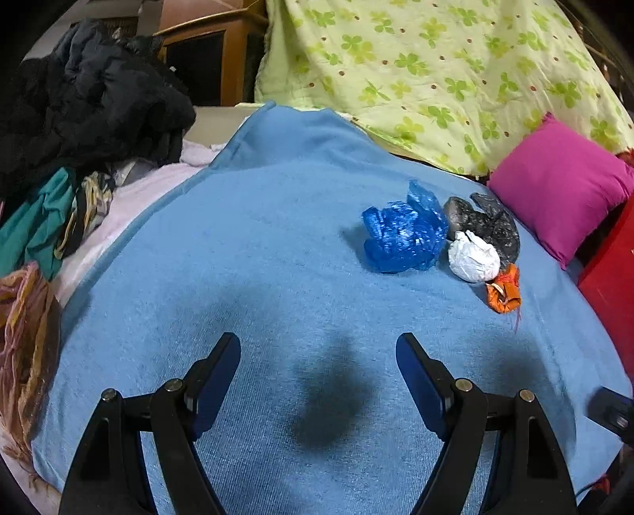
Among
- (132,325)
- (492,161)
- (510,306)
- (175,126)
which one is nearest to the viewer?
(132,325)

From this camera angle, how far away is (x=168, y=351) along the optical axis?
0.146 m

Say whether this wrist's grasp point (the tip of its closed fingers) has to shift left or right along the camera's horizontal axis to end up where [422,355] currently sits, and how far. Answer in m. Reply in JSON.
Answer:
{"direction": "right", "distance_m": 0.045}

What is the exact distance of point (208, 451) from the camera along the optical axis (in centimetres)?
10.5

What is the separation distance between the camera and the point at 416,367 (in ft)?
0.288

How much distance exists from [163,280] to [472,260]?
0.971 ft

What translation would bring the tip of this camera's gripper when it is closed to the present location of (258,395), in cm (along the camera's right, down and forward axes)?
(-3.7, 4.4, 0.6)

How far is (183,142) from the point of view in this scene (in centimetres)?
46.4

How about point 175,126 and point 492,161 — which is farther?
point 492,161

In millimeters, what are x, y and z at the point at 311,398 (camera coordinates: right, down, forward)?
(-3, 81, 140)

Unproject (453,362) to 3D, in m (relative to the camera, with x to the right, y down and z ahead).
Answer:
(0.111, 0.074, 0.165)

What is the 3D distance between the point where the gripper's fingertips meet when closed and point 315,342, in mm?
43

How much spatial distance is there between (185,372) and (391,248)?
19.5 centimetres

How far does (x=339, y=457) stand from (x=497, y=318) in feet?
0.665

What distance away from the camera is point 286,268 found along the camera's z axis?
22.1 centimetres

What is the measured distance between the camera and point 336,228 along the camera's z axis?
0.909ft

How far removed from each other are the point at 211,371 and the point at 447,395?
8.4 centimetres

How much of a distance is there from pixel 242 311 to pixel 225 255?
2.76 inches

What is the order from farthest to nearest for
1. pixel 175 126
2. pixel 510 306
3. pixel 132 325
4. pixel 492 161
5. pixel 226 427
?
pixel 492 161 > pixel 175 126 > pixel 510 306 > pixel 132 325 > pixel 226 427

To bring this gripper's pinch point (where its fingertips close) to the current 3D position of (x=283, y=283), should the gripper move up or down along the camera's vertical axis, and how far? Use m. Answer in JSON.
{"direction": "up", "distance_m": 0.025}

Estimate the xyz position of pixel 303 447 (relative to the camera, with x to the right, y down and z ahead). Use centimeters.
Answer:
(-0.7, 10.4, 11.7)

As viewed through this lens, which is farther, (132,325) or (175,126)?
(175,126)

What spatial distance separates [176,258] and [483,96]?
1031mm

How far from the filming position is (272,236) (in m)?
0.253

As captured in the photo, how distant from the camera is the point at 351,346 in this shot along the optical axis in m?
0.171

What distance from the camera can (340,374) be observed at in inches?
6.09

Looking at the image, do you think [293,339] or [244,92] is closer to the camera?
[293,339]
